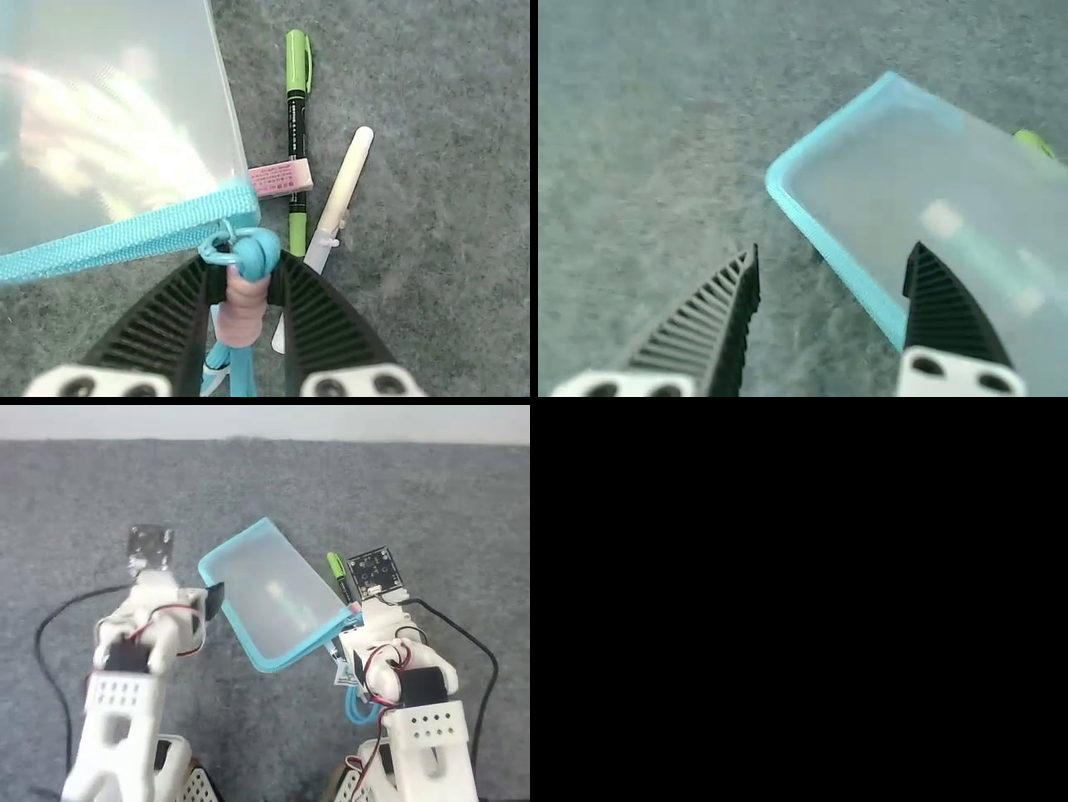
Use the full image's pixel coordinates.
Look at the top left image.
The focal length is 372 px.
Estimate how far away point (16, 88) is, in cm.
21.1
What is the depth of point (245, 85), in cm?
23.5
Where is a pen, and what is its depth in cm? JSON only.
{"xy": [295, 124], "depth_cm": 22.5}
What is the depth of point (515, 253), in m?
0.236
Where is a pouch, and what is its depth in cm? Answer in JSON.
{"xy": [108, 124], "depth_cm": 21.0}
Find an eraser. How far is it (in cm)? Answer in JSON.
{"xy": [281, 177], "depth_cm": 20.6}
